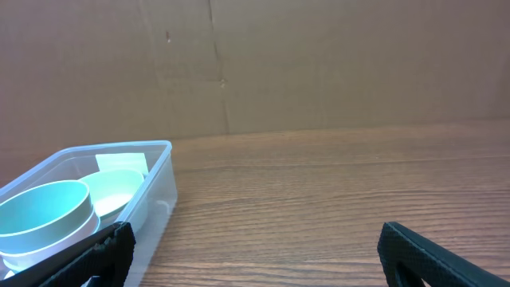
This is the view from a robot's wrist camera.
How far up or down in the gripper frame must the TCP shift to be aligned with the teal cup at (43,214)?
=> Down: 10.2 cm
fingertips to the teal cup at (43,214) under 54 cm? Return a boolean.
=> True
